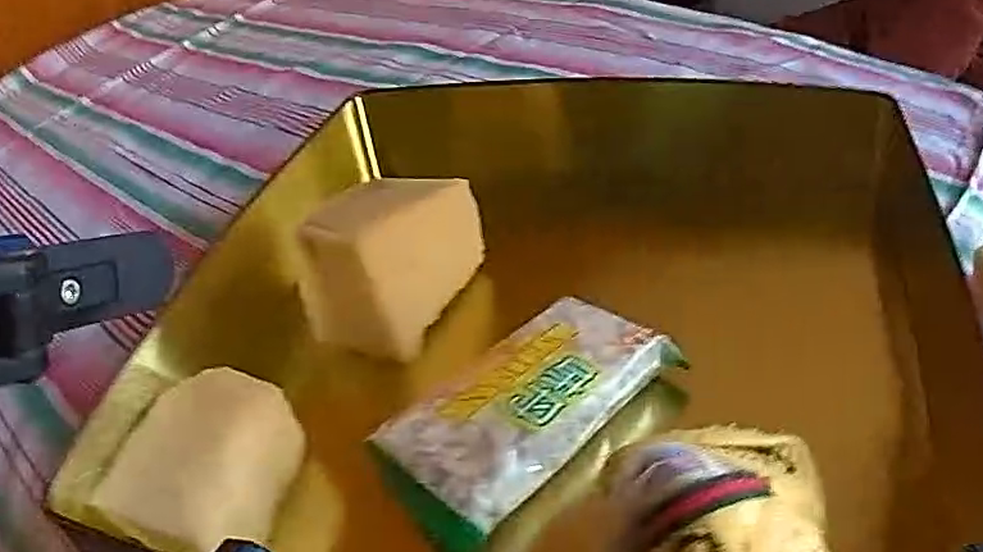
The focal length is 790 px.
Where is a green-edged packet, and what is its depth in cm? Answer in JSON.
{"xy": [531, 423], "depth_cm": 24.3}
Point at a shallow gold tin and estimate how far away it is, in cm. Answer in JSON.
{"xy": [966, 391], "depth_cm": 22.8}
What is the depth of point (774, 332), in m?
0.309
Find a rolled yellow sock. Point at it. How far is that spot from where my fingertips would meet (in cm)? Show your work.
Where the fingertips would meet: at (615, 534), depth ≈ 12.9 cm
Rolled yellow sock: at (729, 538), depth ≈ 17.0 cm
Ahead = object depth - fingertip depth = 17.0 - 12.9 = 4.1 cm
Right of the fingertips ≈ 2.6 cm
Down from the fingertips ≈ 1.3 cm
Total distance = √(ahead² + right² + down²) = √(4.1² + 2.6² + 1.3²) = 5.0 cm
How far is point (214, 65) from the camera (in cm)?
59.3
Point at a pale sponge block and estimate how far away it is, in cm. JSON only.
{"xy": [390, 263], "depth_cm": 28.5}
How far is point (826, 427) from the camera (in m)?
0.271
